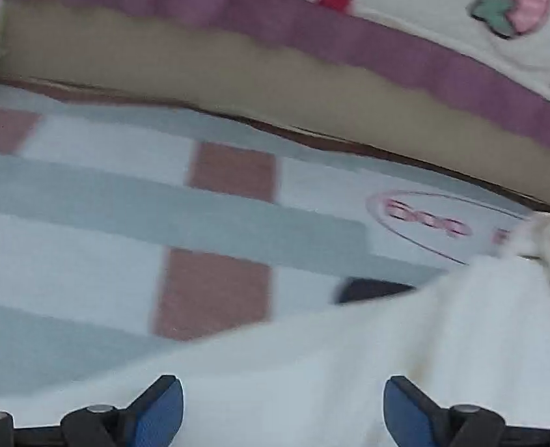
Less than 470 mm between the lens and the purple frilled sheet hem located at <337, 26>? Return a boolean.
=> true
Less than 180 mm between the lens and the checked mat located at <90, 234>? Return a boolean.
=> false
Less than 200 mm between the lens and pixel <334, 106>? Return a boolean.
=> false
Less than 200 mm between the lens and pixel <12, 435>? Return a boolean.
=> true
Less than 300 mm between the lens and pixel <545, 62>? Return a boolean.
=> false
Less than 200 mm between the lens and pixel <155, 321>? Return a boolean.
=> false
